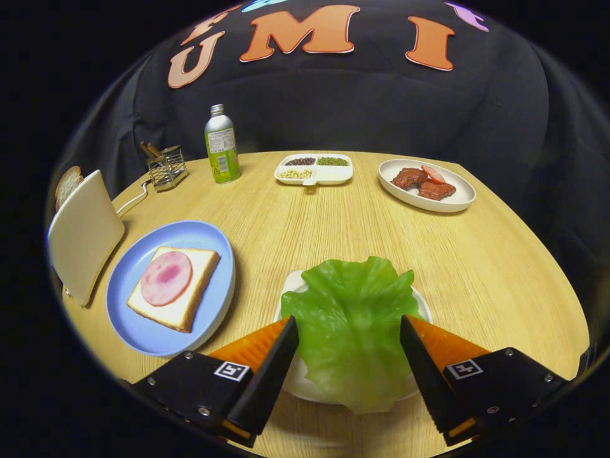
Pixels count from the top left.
Give me the depth of the white tray seen at column 301, row 381. Answer: Approximately 12.1 centimetres.
I want to know how far the lettuce leaf seen at column 350, row 318 is from the camera. Answer: 15.5 centimetres from the camera.
In the actual world, the lettuce leaf seen at column 350, row 318 is how far from the bench seen at column 497, row 268? Answer: About 23.0 centimetres.
So how far away from us is pixel column 405, row 129 in this picture? Answer: 52.8 centimetres or so.
What's the depth of pixel column 337, row 177 in this frame? Answer: Somewhere near 39.1 centimetres.
How far do you reckon pixel column 337, row 177 is from pixel column 442, row 346? Answer: Around 36.7 centimetres.
